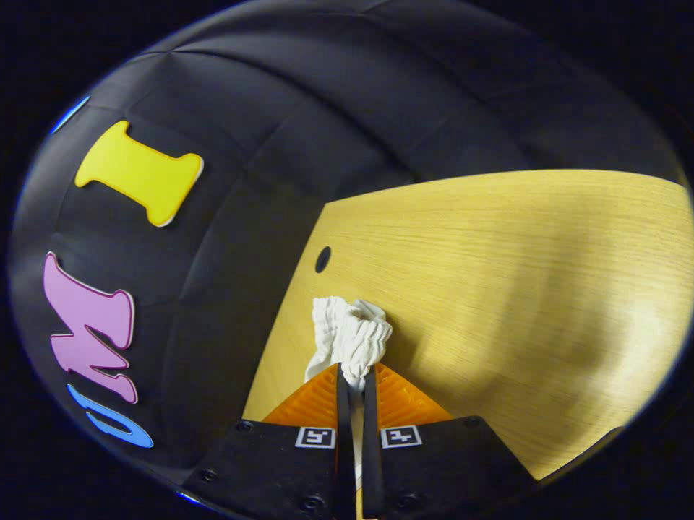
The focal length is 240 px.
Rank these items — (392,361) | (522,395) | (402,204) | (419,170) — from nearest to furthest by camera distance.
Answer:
1. (522,395)
2. (392,361)
3. (402,204)
4. (419,170)

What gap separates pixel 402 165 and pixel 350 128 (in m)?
0.162

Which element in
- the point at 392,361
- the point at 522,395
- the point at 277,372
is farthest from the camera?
the point at 277,372

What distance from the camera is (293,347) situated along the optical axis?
382 millimetres

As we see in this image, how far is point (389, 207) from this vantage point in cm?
33.1

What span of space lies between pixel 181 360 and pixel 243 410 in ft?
0.823

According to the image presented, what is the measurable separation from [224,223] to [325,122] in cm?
35.6

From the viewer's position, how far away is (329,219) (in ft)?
1.685

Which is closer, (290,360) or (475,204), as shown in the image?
(475,204)

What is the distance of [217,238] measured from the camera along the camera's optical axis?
0.416 meters

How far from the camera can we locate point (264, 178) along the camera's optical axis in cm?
46.7

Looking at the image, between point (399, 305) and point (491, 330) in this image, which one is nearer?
point (491, 330)

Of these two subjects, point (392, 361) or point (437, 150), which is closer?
point (392, 361)

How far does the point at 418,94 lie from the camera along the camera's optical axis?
13.43 inches

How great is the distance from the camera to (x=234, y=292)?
45.3 centimetres

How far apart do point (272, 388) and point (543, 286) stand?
0.474 metres

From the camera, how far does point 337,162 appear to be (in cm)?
53.0

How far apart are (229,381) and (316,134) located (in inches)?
28.10

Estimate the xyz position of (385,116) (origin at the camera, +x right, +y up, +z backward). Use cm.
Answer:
(8.3, 36.2, -41.5)

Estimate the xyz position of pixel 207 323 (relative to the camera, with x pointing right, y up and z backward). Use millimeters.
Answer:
(-299, -151, -413)

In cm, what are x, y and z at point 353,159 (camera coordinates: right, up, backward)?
(1.6, 28.3, -52.6)

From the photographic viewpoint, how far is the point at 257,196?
18.35 inches

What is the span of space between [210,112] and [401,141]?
0.438 meters
